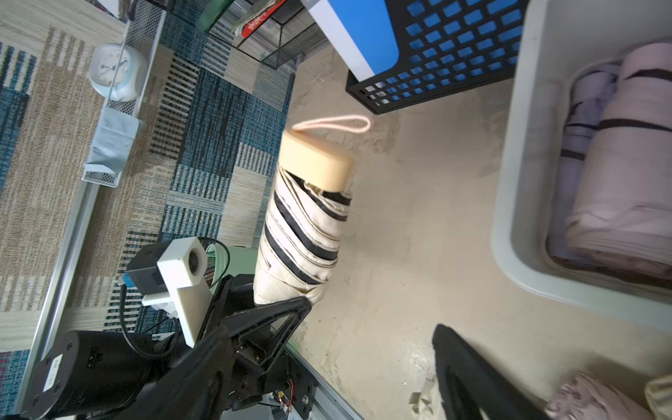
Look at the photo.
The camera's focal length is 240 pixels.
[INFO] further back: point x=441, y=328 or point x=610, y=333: Point x=610, y=333
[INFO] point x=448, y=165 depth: 346 mm
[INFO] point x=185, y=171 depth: 635 mm
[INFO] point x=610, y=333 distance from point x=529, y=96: 217 mm
